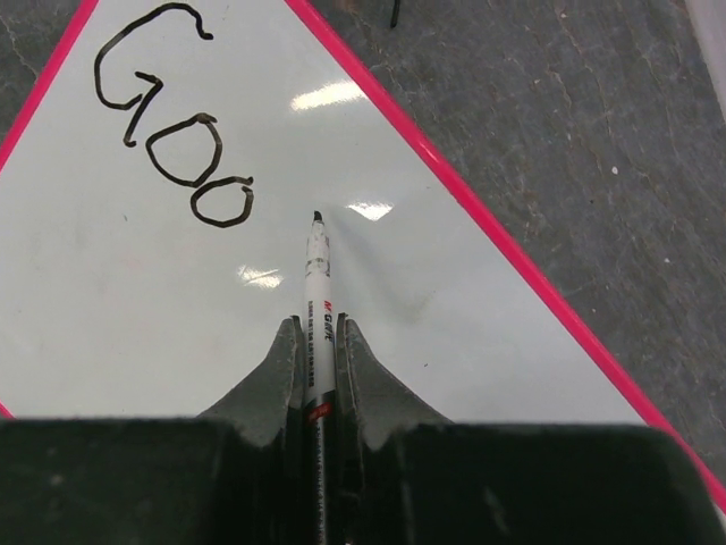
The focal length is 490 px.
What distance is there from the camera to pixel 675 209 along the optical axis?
0.487m

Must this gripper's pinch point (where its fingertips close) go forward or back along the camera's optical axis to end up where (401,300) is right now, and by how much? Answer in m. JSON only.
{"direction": "forward", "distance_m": 0.053}

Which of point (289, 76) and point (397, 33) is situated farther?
point (397, 33)

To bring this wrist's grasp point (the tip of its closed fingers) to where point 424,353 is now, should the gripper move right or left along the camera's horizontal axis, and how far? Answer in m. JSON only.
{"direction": "right", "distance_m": 0.037}

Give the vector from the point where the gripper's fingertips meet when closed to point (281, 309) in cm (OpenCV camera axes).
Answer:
(-2.5, -0.1, 6.9)

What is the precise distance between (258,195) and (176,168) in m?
0.039

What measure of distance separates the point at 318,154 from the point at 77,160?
4.63 inches

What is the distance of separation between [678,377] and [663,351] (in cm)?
2.8

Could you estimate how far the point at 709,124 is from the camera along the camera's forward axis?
51.3 cm

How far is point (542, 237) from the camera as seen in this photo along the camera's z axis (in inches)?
17.46

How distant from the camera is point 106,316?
0.244 m

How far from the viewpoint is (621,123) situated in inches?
19.05

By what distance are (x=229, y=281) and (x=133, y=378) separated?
0.088 meters

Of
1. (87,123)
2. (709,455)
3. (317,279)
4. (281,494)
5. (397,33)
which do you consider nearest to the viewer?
(281,494)

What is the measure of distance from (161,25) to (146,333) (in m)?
0.142

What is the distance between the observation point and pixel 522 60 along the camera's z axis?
0.463 metres

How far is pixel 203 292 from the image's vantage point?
22.5 cm

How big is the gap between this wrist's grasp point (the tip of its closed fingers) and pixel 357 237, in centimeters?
5.8

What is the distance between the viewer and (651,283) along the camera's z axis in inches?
18.46

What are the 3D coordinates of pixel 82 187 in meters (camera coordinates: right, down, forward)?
(-0.132, -0.040, 0.222)

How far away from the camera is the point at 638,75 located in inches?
19.58

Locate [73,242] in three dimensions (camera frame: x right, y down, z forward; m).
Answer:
(-0.144, -0.015, 0.233)

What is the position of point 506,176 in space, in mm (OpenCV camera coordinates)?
(126, -84, 442)

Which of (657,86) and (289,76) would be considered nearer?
(289,76)

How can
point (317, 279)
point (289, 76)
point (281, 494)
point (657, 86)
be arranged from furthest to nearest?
point (657, 86), point (289, 76), point (317, 279), point (281, 494)

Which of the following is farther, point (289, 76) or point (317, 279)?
point (289, 76)

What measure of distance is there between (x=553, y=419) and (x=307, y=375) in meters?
0.142
